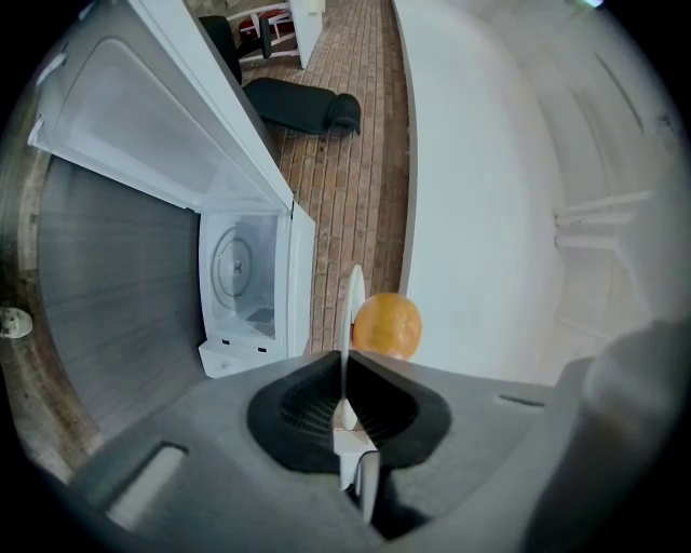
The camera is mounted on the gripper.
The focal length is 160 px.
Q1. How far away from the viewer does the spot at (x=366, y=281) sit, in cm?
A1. 82.3

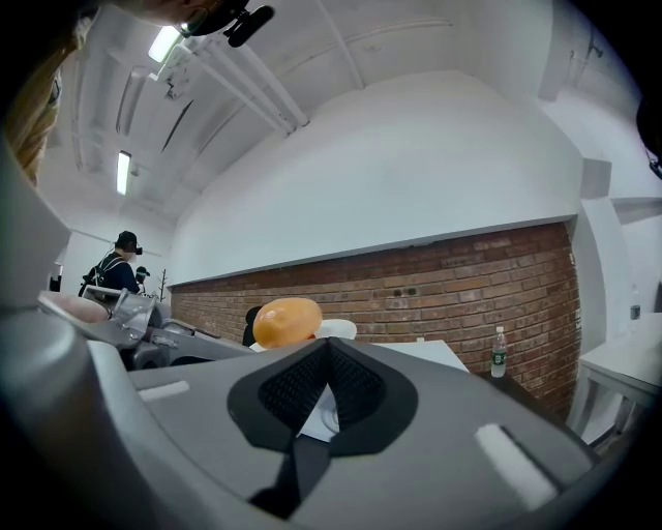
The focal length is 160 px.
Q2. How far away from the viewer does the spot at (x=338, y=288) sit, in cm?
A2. 89.0

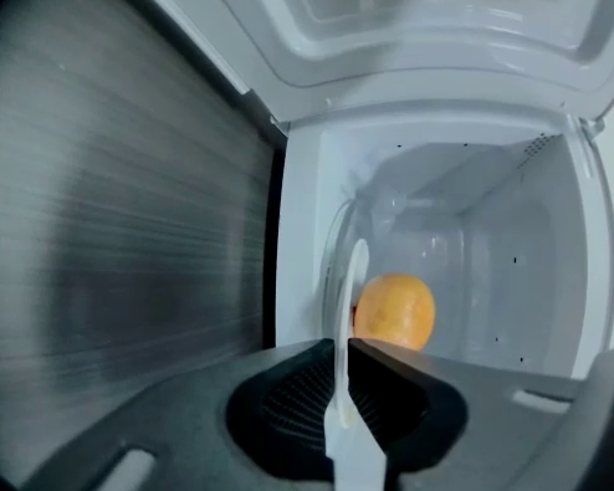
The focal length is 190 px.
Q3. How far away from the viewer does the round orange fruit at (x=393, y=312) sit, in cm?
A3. 10.8

